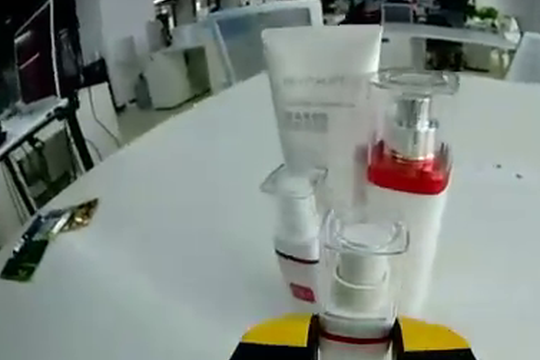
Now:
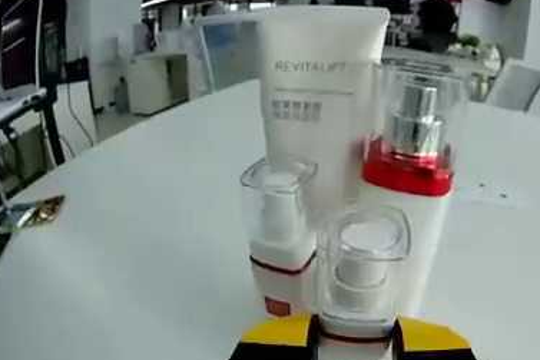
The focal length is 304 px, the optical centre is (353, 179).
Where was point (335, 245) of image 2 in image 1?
[341, 243]
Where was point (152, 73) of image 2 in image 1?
[171, 67]
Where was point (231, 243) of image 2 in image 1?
[257, 234]
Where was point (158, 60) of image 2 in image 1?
[175, 54]
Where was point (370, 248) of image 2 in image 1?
[372, 244]
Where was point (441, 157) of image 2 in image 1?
[437, 158]
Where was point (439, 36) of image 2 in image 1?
[455, 11]
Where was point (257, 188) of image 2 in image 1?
[274, 193]
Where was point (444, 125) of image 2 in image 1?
[439, 130]
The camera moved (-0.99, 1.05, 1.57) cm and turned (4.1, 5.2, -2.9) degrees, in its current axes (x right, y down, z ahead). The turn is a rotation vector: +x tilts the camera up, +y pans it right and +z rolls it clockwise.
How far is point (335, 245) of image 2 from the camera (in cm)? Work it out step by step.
Match in image 1: (341, 243)
Lens distortion: small
Without the rotation = (341, 243) rotated by (-4.1, -5.2, 2.9) degrees = (309, 265)
Shift in x = 309 − 335 = -26 px
Pixels from centre = 309 − 353 = -44 px
Depth = (focal length × move right − pixels from centre × move ahead) / shift = (304 × (-0.99) − (-44) × 1.57) / (-26) = (-300.96 − (-69.08)) / (-26) = -231.88 / (-26) = 8.9 cm
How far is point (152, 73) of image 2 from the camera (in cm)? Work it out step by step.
Match in image 1: (171, 67)
Lens distortion: too large to triangulate
Depth by eye ≈ 276.4 cm
